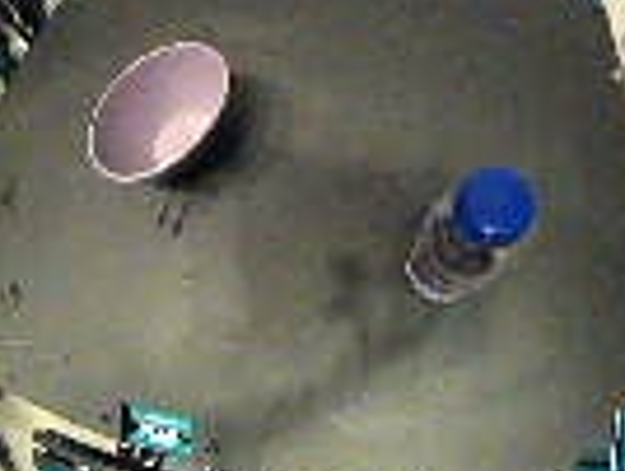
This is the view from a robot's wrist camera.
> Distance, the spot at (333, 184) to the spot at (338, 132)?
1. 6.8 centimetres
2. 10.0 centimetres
1
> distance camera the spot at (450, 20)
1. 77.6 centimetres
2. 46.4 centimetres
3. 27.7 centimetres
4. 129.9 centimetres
2
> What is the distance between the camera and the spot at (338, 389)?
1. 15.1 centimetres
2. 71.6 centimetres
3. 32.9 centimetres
3
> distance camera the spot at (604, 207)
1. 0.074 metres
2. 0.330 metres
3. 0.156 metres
2
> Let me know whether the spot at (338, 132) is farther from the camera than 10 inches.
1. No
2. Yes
2
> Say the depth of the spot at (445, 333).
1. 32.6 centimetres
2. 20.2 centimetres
1
